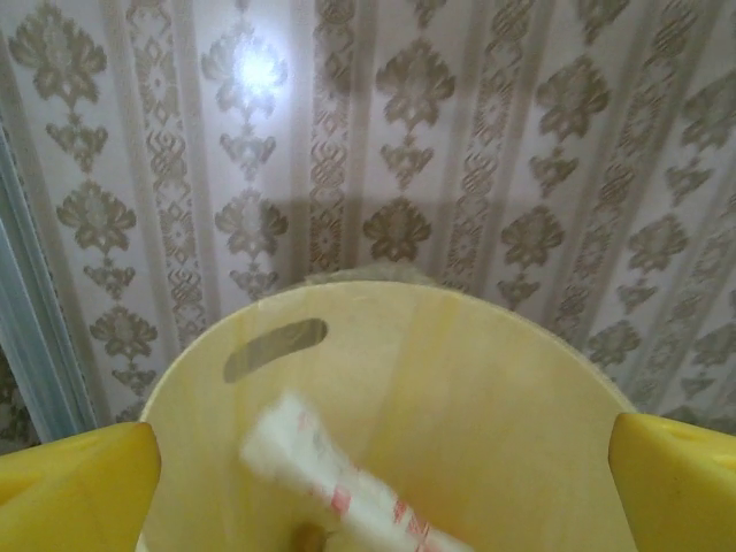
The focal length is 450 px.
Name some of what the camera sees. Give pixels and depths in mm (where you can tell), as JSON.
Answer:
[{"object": "blurred bottle", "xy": [345, 489]}, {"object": "bin", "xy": [460, 345], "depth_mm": 349}]

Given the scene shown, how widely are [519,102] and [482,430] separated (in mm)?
280

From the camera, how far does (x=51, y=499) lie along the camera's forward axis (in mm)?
65

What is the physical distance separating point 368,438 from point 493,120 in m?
0.31

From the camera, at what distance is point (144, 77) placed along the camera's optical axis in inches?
14.16

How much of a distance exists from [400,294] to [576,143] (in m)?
0.23

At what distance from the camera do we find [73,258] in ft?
1.42

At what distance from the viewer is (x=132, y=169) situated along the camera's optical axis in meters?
0.40

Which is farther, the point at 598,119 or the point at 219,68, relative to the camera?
the point at 598,119

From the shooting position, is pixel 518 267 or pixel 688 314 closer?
pixel 518 267

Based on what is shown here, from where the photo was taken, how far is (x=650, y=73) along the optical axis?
0.39 metres

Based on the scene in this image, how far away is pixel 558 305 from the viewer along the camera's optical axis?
1.662ft

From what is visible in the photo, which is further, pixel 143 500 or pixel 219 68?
pixel 219 68

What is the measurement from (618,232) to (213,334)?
41.0 centimetres

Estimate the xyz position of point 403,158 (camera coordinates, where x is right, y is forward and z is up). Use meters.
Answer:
(0.028, 0.409, 0.108)

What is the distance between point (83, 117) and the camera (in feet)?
1.22

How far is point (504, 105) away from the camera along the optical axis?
0.39 metres

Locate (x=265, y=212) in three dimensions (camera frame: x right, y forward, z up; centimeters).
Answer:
(-10.1, 42.5, 6.1)
